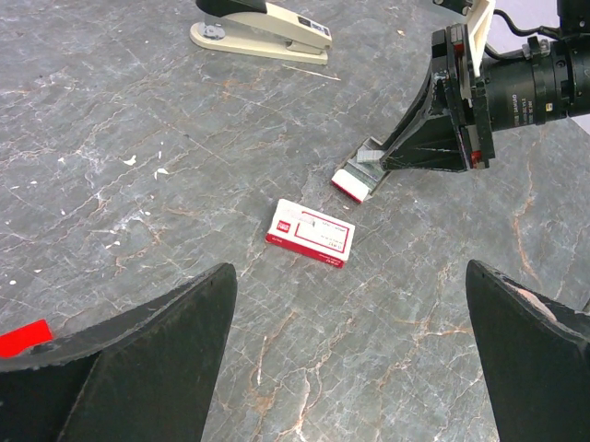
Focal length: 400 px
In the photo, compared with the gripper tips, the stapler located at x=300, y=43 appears higher.
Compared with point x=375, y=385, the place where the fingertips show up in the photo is higher.
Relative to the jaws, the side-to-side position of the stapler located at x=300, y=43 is 2 inches to the left.
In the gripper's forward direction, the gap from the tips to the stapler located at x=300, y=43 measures 14 inches.
